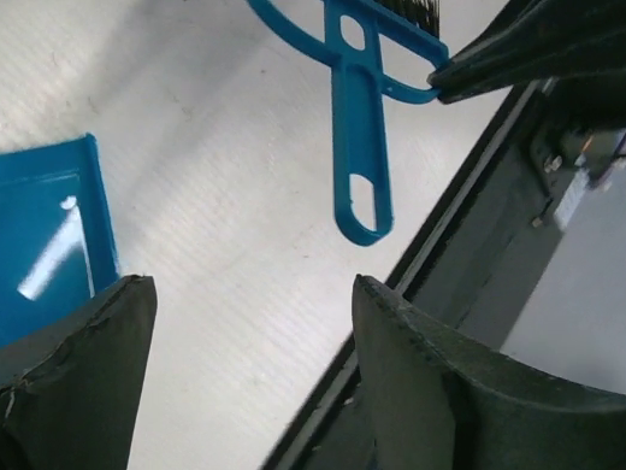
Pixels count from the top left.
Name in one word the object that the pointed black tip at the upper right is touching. Brush
Which one's further back, the blue hand brush at column 353, row 75 or point column 590, row 131? point column 590, row 131
Determine whether point column 574, row 274 or point column 35, row 398 is closer to the camera. point column 35, row 398
the depth at point column 461, row 43? A rough figure will do. around 0.42 m
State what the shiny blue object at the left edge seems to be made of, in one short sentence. It seems to be made of plastic.
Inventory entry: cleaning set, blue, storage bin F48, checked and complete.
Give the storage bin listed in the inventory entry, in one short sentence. The storage bin is F48.
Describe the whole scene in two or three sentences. A blue hand brush with dark bristles is at the top of the view, touched by a black tip reaching in from the upper right, above a pale surface. A shiny blue pan-like object lies at the left, and two dark gripper fingers are spread apart at the bottom. A dark edge runs diagonally along the right side of the surface, with a blurry background beyond it.
how far is it the blue hand brush at column 353, row 75 to point column 35, row 398
A rough figure will do. around 0.16 m
